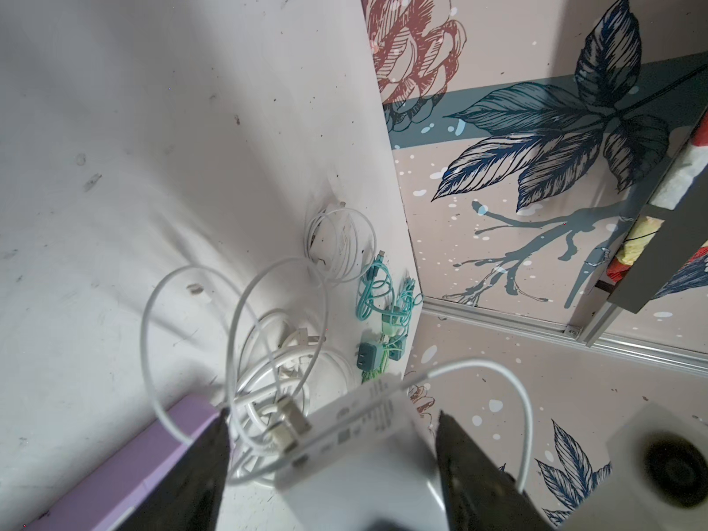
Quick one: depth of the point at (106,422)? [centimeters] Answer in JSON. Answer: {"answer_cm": 16.5}
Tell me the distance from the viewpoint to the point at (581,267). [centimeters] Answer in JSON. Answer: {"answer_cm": 68.0}
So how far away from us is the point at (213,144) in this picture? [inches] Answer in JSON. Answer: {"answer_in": 8.0}
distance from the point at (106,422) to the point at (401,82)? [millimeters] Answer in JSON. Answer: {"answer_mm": 519}
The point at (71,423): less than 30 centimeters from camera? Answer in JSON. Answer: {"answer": true}
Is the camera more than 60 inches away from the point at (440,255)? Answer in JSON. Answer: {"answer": false}
